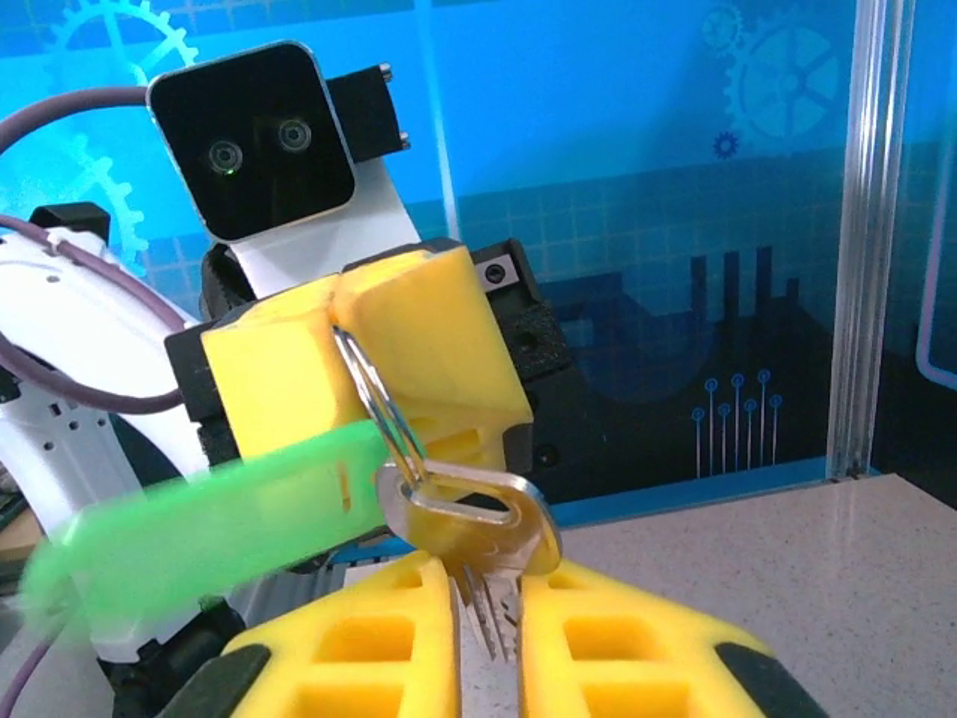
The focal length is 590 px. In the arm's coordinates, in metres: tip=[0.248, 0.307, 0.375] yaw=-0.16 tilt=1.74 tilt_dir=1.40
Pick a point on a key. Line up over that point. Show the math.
Key: pixel (486, 546)
Spot straight below the gripper: (489, 582)
Gap right in the image ≈ 0.000 m
Gap up in the image ≈ -0.009 m (measured in the arm's xy plane; from this camera angle, the point appears above the landing spot)
Image right, in the arm's axes = (cos(yaw), sin(yaw)) = (cos(-0.16), sin(-0.16)) = (0.987, -0.159)
Image up, in the arm's axes = (-sin(yaw), cos(yaw)) = (0.159, 0.987)
Move = gap right × image right + gap up × image up = 0.000 × (0.987, -0.159) + (-0.009) × (0.159, 0.987) = (-0.001, -0.009) m
Target = tip + move = (0.248, 0.307) + (-0.001, -0.009) = (0.247, 0.298) m
Distance to move = √((-0.001)² + (-0.009)²) = 0.009 m
Lined up to begin with (within 0.02 m)? 0.009 < 0.02, so yes
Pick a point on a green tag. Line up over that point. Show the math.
Green tag: pixel (144, 554)
Spot straight below the gripper: (489, 582)
Gap right in the image ≈ -0.037 m
Gap up in the image ≈ -0.023 m (measured in the arm's xy plane; from this camera angle, the point appears above the landing spot)
Image right, in the arm's axes = (cos(yaw), sin(yaw)) = (cos(-0.16), sin(-0.16)) = (0.987, -0.159)
Image up, in the arm's axes = (-sin(yaw), cos(yaw)) = (0.159, 0.987)
Move = gap right × image right + gap up × image up = -0.037 × (0.987, -0.159) + (-0.023) × (0.159, 0.987) = (-0.040, -0.017) m
Target = tip + move = (0.248, 0.307) + (-0.040, -0.017) = (0.208, 0.290) m
Distance to move = √((-0.040)² + (-0.017)²) = 0.043 m
Lined up to begin with (within 0.02 m)? 0.043 ≥ 0.02, so no
